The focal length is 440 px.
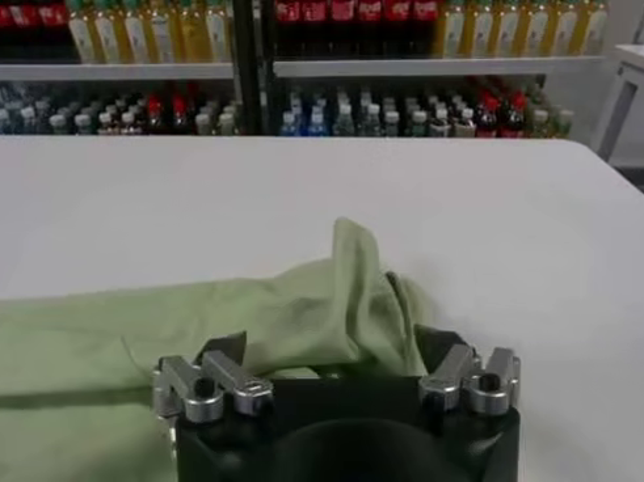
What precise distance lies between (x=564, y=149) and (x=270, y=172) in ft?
1.097

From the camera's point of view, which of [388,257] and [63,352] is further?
[388,257]

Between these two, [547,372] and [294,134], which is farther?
[294,134]

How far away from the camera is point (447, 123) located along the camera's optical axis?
1.265 m

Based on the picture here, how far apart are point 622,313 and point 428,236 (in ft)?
0.466

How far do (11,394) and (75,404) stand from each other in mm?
34

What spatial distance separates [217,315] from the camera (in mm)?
281

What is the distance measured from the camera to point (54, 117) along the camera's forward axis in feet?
4.149

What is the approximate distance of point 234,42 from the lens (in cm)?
106.5

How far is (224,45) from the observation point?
1.152 meters

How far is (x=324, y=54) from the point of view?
1175mm

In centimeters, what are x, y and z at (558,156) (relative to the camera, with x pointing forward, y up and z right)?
(48.1, 9.4, 26.3)

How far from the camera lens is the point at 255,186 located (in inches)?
17.02

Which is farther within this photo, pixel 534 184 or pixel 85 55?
pixel 85 55

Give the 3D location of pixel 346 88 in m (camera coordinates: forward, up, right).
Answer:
(1.386, 0.485, 0.080)

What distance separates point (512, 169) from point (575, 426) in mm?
304

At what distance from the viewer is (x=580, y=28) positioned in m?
1.117
